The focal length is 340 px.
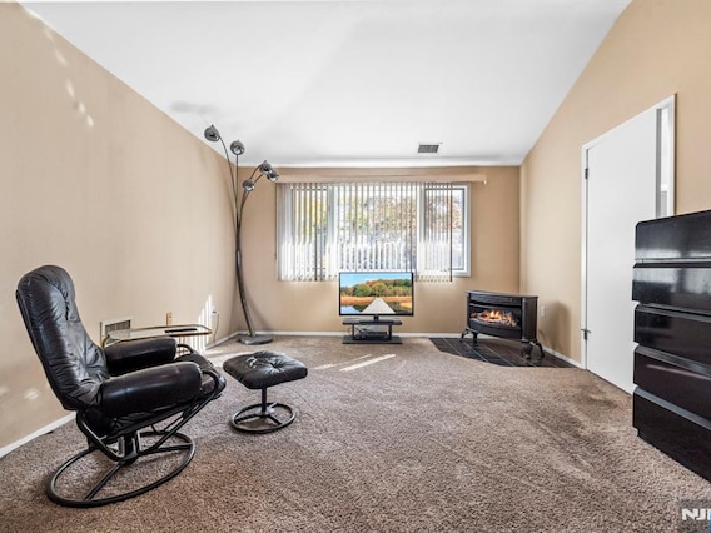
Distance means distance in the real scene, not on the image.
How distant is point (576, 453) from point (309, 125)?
12.5 feet

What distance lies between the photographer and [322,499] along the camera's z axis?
144 cm

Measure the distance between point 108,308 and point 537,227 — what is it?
14.7 ft

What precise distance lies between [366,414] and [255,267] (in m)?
3.08

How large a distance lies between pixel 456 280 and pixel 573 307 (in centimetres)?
155

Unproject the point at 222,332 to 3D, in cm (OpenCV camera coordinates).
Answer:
(-173, 85, 438)

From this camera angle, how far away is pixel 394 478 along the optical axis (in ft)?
5.19

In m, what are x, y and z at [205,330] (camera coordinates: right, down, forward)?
(-1.04, 0.45, 2.36)

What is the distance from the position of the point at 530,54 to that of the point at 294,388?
3.57 m

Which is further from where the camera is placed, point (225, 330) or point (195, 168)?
point (225, 330)

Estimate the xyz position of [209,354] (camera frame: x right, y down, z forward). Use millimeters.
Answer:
(-1601, 970, 3713)

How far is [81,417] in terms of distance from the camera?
1.46 meters

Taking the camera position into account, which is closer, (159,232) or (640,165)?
(640,165)

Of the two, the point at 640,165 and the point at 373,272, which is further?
the point at 373,272

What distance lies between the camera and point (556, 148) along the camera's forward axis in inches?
147

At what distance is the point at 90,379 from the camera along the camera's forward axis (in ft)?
4.91

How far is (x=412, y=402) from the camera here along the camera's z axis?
248cm

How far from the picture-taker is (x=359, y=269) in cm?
471

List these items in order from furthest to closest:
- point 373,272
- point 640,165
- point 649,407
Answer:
point 373,272, point 640,165, point 649,407

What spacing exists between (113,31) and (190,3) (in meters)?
0.57

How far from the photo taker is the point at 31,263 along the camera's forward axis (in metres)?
1.96

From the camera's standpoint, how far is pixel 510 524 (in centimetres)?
130

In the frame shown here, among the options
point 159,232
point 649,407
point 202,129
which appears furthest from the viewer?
point 202,129
